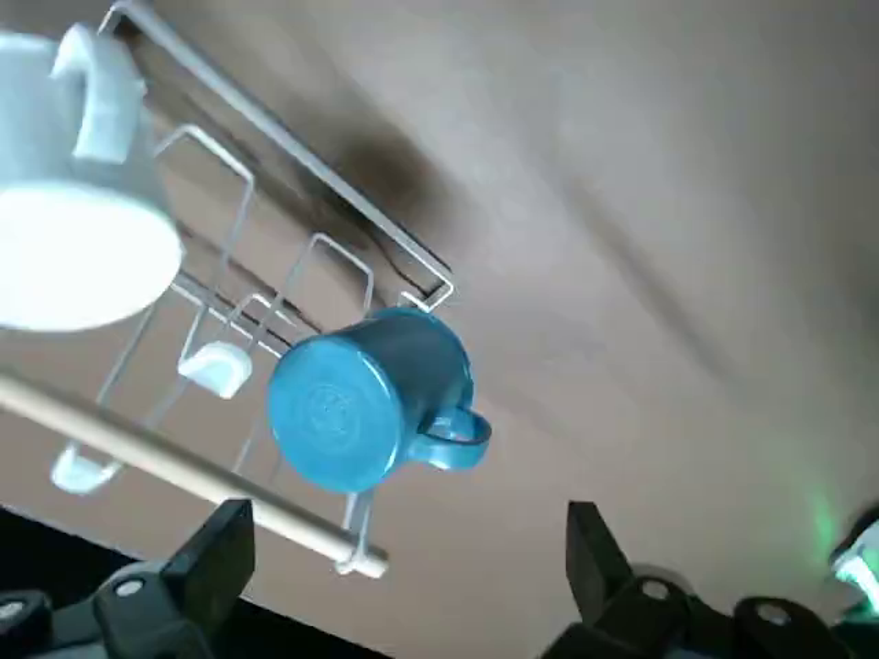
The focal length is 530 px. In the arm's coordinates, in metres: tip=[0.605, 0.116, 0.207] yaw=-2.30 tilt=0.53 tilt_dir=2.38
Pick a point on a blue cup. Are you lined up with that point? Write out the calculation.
Blue cup: pixel (368, 398)
Going straight down, the gripper lands at: (438, 211)
Gap right in the image: about -0.021 m
Gap up in the image: about -0.004 m
Image right, in the arm's axes = (cos(yaw), sin(yaw)) = (cos(-2.30), sin(-2.30)) = (-0.666, -0.746)
Image up, in the arm's axes = (-sin(yaw), cos(yaw)) = (0.746, -0.666)
Move = gap right * image right + gap up * image up = -0.021 * (-0.666, -0.746) + (-0.004) * (0.746, -0.666) = (0.011, 0.018) m
Goal = tip + move = (0.605, 0.116) + (0.011, 0.018) = (0.616, 0.134) m
Distance to move = sqrt(0.011^2 + 0.018^2) = 0.021 m
Lined up (within 0.02 m)? 0.021 >= 0.02, so no
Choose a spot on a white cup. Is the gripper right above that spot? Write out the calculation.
White cup: pixel (74, 234)
Going straight down, the gripper lands at: (438, 211)
Gap right in the image: about -0.099 m
Gap up in the image: about 0.067 m (measured parallel to the ground, though from here the point appears below the landing spot)
Image right, in the arm's axes = (cos(yaw), sin(yaw)) = (cos(-2.30), sin(-2.30)) = (-0.666, -0.746)
Image up, in the arm's axes = (-sin(yaw), cos(yaw)) = (0.746, -0.666)
Move = gap right * image right + gap up * image up = -0.099 * (-0.666, -0.746) + 0.067 * (0.746, -0.666) = (0.116, 0.029) m
Goal = tip + move = (0.605, 0.116) + (0.116, 0.029) = (0.721, 0.145) m
Distance to move = sqrt(0.116^2 + 0.029^2) = 0.120 m
Lined up (within 0.02 m)? 0.120 >= 0.02, so no
